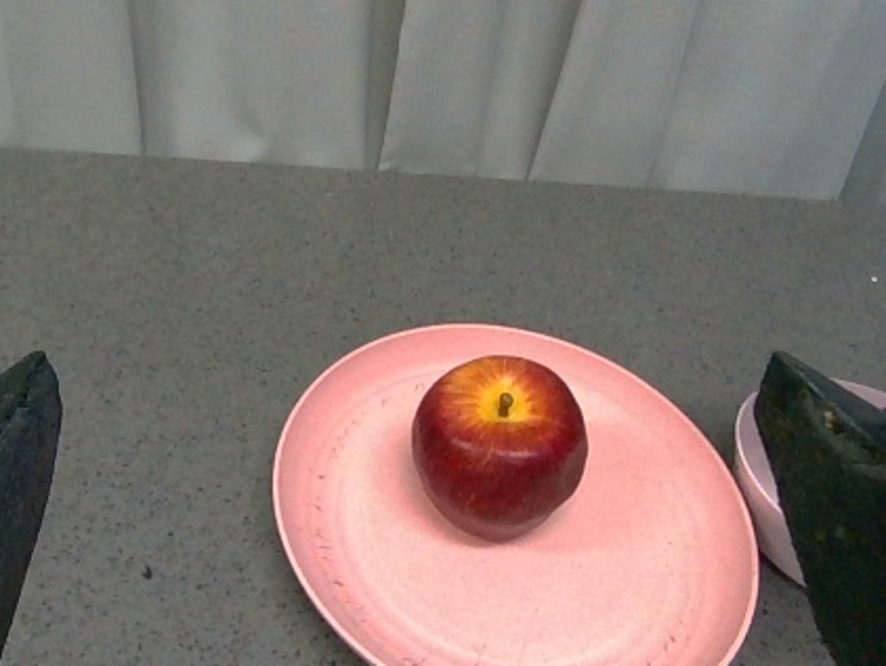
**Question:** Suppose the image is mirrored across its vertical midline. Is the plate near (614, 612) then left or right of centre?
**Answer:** left

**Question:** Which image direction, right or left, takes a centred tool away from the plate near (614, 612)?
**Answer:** left

